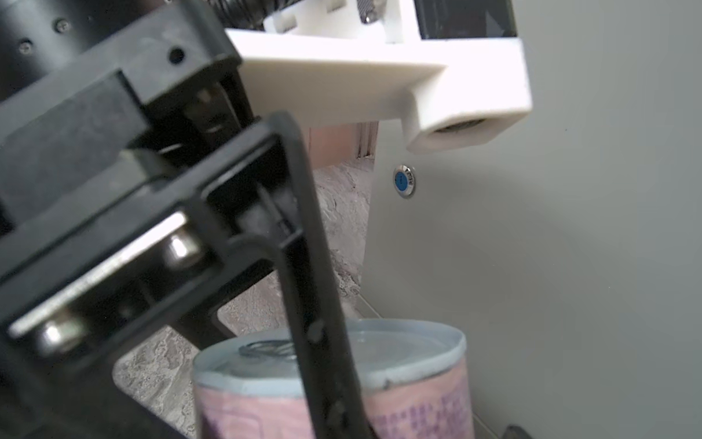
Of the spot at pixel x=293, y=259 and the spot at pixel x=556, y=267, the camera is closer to the spot at pixel x=293, y=259.
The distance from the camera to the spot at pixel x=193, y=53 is 0.065 m.
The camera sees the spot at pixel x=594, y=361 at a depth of 0.239 m.
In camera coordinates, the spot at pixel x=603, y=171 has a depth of 0.213 m.
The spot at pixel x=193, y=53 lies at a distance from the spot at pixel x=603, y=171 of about 0.218 m.
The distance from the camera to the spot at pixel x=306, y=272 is 0.069 m.
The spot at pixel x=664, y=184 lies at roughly 0.193 m from the camera.
